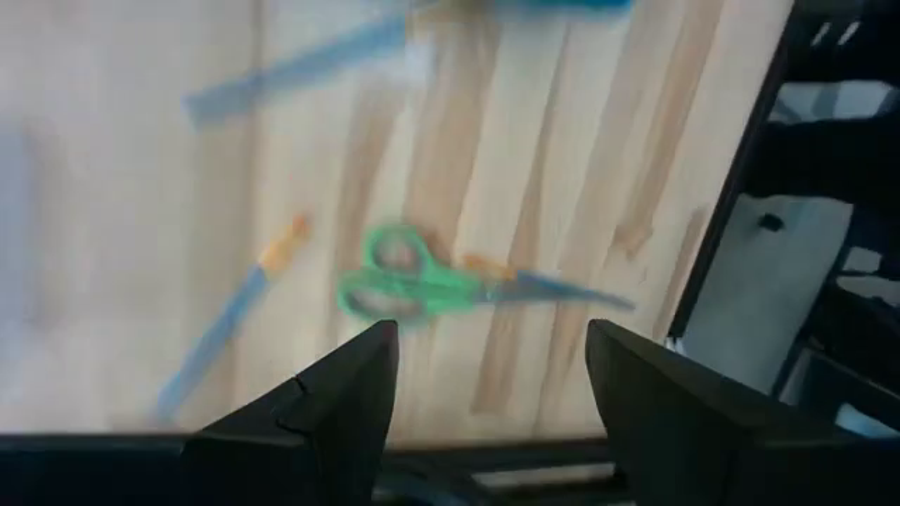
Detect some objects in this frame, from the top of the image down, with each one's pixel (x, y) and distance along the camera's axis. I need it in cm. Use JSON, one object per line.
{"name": "blue and orange pen", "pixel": [274, 259], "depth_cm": 29.6}
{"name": "green scissors", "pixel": [398, 279], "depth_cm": 32.4}

